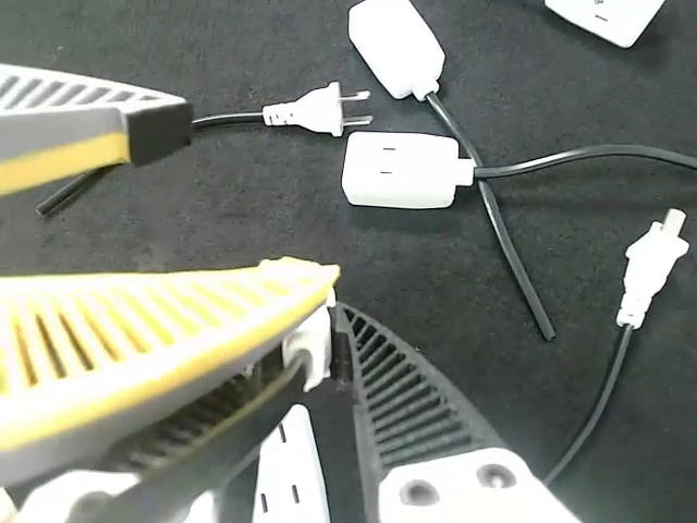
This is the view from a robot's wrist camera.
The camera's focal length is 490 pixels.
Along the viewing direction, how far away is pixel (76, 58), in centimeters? I'd estimate 29.9 centimeters.
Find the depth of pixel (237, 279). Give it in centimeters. I'd estimate 8.6 centimeters.
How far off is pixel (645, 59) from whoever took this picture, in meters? The depth is 0.247 meters.
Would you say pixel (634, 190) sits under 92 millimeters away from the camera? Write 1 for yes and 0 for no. 0
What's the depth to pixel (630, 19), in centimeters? Maybe 23.6 centimeters.
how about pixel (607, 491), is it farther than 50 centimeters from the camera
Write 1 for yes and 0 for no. 0
